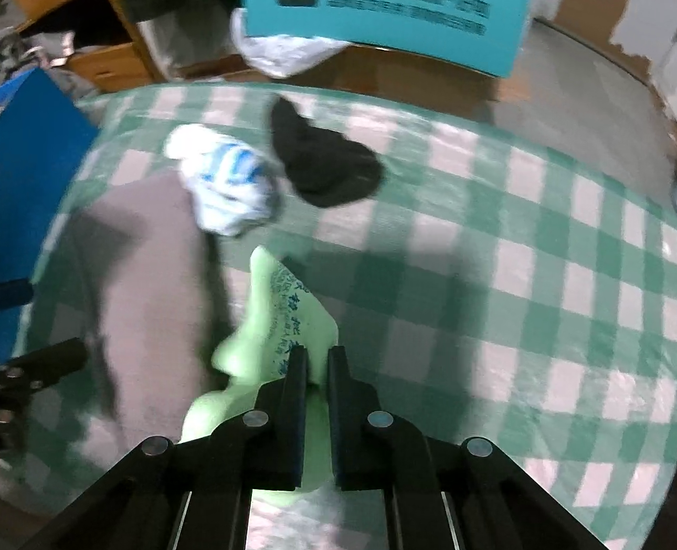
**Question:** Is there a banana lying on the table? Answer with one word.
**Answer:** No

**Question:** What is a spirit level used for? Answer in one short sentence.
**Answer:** A spirit level is used to check whether a surface is exactly horizontal or vertical.

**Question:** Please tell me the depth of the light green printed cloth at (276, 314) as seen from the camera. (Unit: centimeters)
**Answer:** 13.0 centimeters

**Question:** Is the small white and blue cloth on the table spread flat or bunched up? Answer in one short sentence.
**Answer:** It is bunched up.

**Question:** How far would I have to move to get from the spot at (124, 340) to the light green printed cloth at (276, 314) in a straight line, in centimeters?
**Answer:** 9.3 centimeters

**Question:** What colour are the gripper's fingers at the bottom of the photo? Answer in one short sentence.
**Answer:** The gripper's fingers are black.

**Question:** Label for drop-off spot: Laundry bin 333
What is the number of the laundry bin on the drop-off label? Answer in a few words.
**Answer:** Bin 333

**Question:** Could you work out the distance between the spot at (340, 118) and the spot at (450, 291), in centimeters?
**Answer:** 14.0 centimeters

